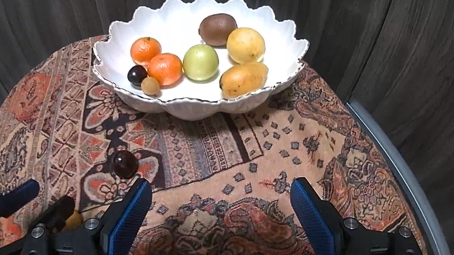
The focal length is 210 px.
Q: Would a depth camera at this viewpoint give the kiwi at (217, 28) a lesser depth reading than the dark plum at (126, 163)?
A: No
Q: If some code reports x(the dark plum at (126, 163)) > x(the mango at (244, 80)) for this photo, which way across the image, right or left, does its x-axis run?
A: Left
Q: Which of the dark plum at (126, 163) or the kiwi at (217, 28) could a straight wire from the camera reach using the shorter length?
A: The dark plum
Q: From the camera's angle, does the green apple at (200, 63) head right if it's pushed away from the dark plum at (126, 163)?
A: Yes
